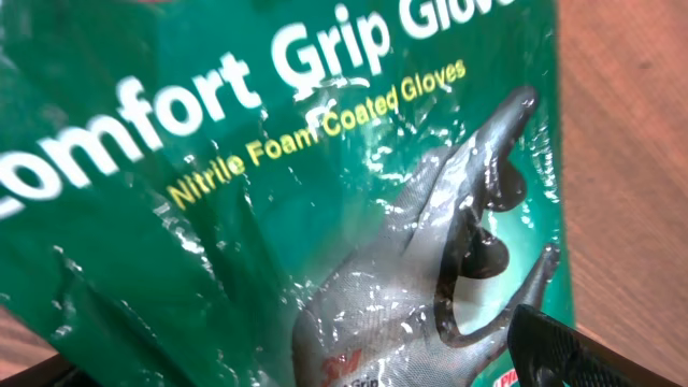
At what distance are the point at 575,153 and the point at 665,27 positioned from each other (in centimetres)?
7.6

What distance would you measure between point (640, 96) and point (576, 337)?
0.478 feet

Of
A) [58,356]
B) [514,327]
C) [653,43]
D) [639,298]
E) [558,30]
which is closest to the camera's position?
[58,356]

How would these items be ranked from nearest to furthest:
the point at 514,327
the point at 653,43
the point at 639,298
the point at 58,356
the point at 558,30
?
the point at 58,356, the point at 514,327, the point at 558,30, the point at 653,43, the point at 639,298

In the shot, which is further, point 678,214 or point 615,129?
point 678,214

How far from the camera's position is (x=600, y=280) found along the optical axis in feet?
0.54

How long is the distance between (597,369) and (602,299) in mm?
133

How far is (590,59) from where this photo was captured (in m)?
0.15

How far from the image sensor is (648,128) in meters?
0.16

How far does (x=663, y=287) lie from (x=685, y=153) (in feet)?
0.23

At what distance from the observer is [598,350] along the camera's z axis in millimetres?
67

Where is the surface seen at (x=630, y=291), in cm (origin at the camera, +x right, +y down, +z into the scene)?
(14.7, 5.0, 17.5)

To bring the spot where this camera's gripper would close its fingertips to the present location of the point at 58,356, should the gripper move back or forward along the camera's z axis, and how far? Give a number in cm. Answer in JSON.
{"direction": "back", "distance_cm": 3.1}

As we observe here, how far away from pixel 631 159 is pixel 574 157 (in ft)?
0.13

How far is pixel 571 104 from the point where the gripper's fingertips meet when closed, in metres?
0.13

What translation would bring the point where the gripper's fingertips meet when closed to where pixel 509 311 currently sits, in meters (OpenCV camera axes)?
(0.067, 0.012, 0.043)

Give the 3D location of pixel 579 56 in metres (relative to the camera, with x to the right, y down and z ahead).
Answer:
(0.099, -0.056, 0.143)

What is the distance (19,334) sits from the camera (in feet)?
0.29

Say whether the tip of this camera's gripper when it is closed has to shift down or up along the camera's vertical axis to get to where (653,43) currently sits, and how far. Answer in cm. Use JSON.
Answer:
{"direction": "up", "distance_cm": 10.3}

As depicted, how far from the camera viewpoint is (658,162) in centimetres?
17.0

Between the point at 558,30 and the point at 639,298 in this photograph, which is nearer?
the point at 558,30

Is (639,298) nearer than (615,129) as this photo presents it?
No

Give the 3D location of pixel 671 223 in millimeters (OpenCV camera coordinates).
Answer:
(172, 16, 180)

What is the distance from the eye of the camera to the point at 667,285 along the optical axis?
0.18 metres

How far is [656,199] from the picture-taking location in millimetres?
173

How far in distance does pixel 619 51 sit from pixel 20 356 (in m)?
0.24

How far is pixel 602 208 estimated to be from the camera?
0.524ft
